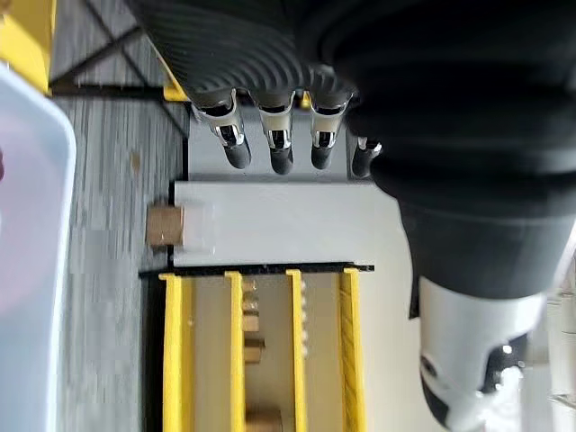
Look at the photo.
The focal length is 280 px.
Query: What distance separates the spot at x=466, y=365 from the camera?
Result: approx. 8.2 centimetres
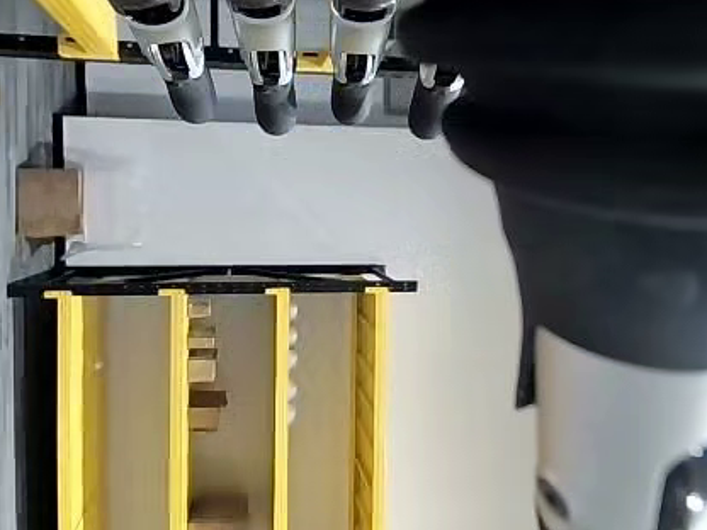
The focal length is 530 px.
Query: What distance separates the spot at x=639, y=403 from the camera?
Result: approx. 8.1 centimetres
